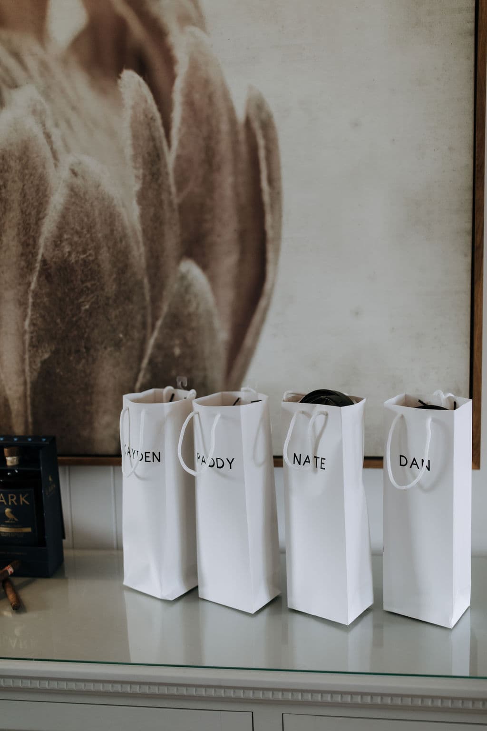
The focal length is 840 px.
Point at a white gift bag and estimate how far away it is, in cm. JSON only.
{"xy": [427, 507], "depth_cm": 128.6}
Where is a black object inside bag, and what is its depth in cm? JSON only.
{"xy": [327, 398], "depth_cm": 133.2}
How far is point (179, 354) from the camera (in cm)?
159.8
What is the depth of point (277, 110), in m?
1.515
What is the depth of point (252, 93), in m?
1.516
